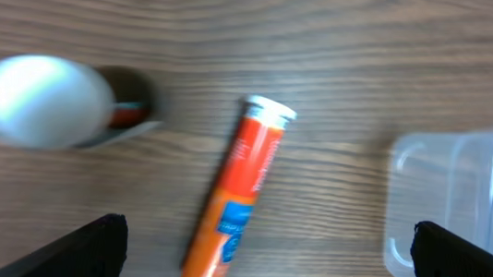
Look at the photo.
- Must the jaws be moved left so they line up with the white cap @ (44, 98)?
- yes
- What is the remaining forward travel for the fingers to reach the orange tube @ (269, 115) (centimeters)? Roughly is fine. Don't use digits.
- ten centimetres
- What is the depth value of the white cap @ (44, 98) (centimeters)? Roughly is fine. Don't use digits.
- nine centimetres
